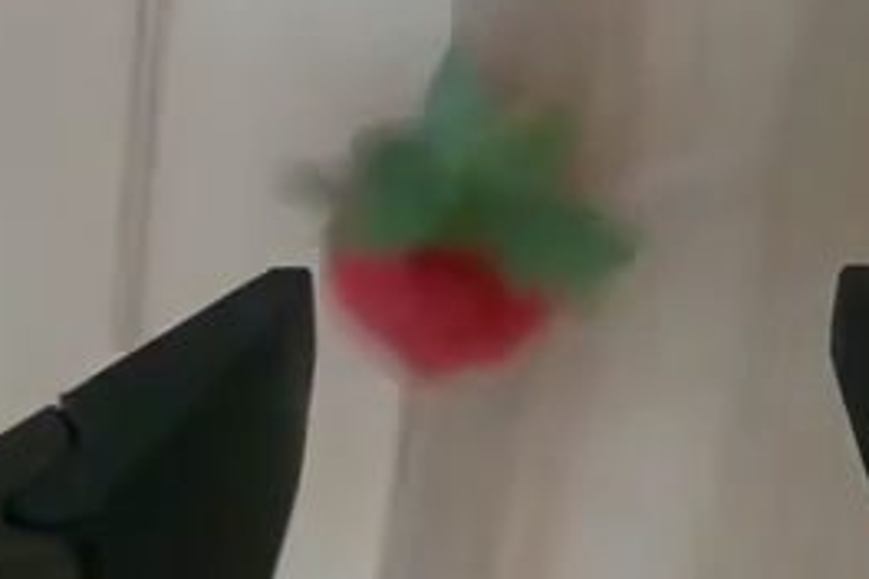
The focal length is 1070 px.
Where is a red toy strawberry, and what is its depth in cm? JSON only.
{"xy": [472, 245], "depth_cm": 14.8}
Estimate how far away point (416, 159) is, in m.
0.152
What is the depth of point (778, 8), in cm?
14.4
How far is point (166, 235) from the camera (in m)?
0.164
